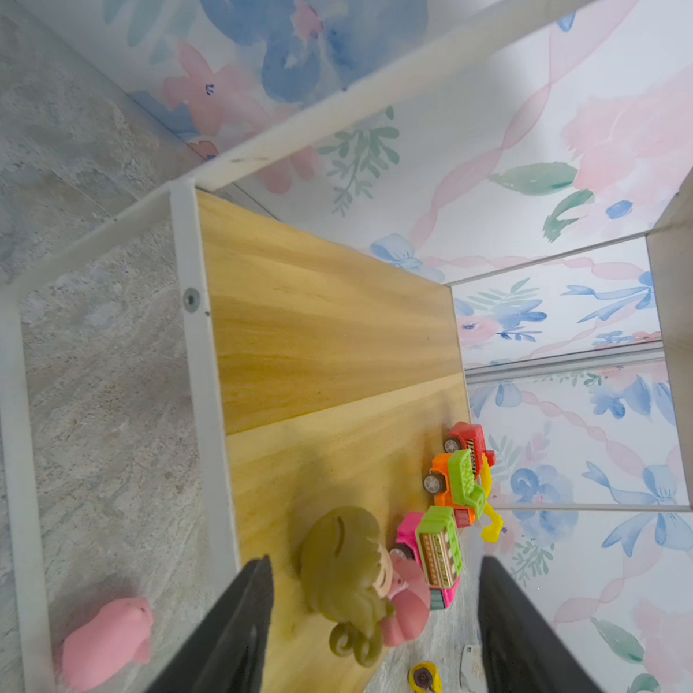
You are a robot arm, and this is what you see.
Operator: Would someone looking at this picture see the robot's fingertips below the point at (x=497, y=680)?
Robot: No
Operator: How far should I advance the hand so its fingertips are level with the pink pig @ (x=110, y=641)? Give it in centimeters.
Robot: Approximately 6.2 centimetres
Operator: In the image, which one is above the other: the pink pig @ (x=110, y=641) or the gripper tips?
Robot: The gripper tips
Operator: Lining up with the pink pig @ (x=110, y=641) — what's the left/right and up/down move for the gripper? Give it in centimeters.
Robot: Left by 14.0 centimetres; down by 13.4 centimetres
